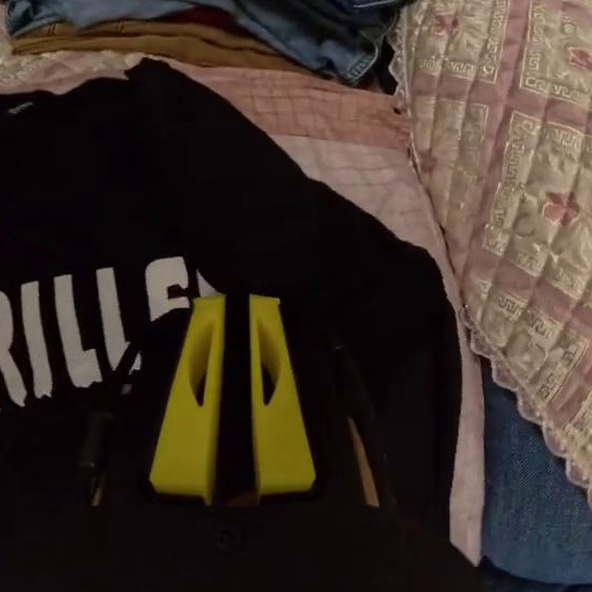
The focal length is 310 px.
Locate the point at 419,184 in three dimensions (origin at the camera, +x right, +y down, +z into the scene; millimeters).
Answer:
(200, -176, 458)

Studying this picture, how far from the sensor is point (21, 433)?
0.18 metres

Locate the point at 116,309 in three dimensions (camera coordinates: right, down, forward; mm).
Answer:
(-159, 11, 242)

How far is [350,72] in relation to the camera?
0.40 m

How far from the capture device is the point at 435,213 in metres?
0.45

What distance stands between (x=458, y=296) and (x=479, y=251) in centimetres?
7.4

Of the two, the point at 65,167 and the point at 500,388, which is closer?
the point at 65,167

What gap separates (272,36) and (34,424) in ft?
1.86

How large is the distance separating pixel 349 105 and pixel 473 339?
1.277ft

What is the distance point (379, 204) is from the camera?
16.13 inches

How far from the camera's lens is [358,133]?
42.7 centimetres

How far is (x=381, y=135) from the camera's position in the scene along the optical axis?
17.52 inches

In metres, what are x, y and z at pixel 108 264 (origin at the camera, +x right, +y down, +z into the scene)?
(-0.169, -0.030, 0.244)

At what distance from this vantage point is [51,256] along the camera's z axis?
221 millimetres

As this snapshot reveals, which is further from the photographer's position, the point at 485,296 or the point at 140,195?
the point at 485,296

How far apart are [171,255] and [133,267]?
0.123ft

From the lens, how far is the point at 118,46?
0.30 meters

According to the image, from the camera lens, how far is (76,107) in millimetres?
248

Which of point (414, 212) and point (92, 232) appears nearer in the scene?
point (92, 232)

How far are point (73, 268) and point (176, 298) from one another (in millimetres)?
101

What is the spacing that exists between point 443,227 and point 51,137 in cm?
52.4
